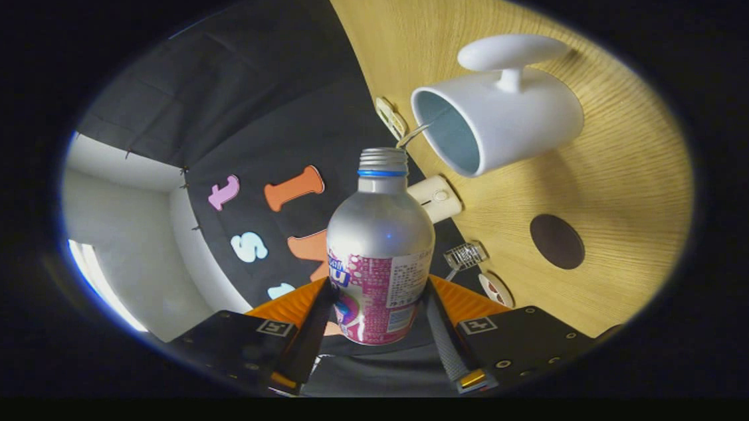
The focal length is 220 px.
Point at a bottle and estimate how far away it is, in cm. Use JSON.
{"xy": [381, 235], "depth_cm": 10.1}
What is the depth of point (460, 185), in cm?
41.9
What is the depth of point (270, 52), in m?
0.55
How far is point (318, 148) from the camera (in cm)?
90.5
